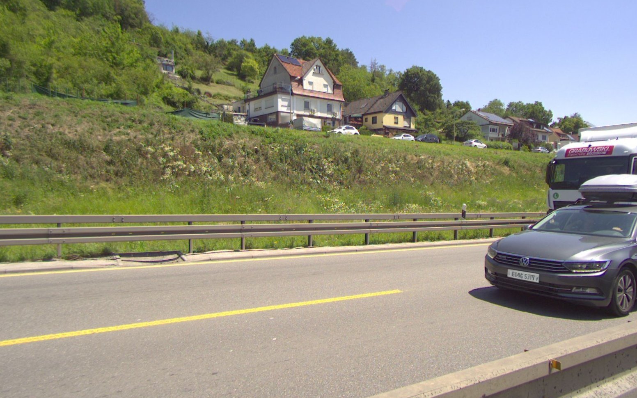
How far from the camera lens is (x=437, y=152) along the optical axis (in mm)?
44855

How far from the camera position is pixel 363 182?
29.1 metres

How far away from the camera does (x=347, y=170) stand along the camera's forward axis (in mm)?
28986

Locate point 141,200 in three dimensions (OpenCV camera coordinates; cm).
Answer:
(-732, 5, 1651)

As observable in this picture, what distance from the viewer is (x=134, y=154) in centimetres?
1973

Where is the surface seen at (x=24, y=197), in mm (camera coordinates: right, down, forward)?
(-10944, -60, 14646)

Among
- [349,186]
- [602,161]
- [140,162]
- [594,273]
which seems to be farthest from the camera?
[349,186]

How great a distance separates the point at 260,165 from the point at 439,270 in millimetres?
18119

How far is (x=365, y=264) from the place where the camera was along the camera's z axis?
827cm

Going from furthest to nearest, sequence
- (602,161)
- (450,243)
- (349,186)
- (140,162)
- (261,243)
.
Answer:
(349,186) → (140,162) → (602,161) → (450,243) → (261,243)

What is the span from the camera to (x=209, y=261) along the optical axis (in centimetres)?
820

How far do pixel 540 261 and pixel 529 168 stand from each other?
4944cm

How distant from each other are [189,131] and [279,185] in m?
6.76

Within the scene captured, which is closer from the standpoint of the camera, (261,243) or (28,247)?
(28,247)

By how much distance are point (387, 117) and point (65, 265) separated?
227 feet

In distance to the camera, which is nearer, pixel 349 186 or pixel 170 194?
pixel 170 194

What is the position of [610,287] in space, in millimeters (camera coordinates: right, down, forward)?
(4056, 1186, 5773)

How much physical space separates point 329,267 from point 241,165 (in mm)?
16411

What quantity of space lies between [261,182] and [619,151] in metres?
15.1

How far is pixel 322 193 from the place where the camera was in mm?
22625

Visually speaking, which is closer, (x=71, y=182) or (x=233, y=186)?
(x=71, y=182)

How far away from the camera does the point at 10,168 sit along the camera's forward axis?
15908mm

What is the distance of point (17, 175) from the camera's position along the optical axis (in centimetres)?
1593
